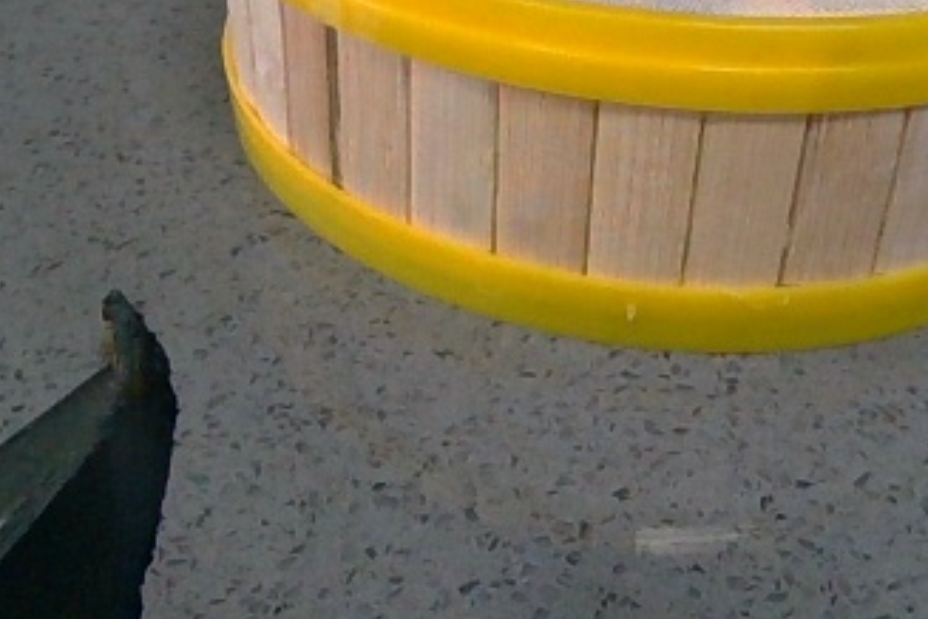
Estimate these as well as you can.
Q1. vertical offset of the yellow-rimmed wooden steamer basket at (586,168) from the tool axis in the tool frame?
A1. down: 3.0 centimetres

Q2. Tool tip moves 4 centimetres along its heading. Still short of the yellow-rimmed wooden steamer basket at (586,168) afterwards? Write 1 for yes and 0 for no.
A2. 1

